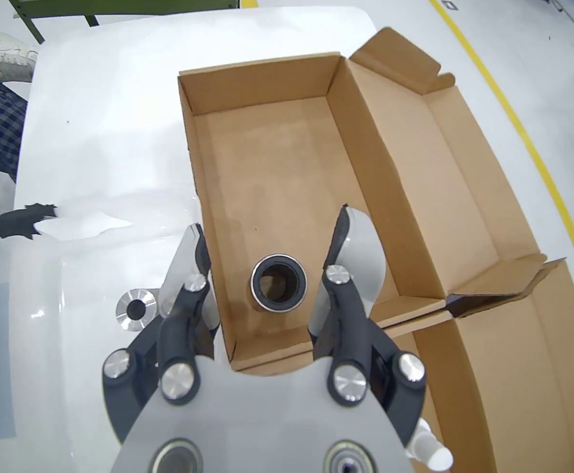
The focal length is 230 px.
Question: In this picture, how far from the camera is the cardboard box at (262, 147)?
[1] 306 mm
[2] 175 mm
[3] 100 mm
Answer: [1]

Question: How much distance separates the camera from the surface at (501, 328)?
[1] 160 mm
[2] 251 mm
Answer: [2]

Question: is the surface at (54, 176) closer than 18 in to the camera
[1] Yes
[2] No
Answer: [1]

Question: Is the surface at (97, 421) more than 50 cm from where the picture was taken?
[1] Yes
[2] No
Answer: [2]

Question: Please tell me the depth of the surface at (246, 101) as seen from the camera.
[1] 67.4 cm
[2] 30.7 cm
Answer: [2]

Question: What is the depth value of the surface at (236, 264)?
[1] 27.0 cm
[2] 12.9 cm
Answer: [1]

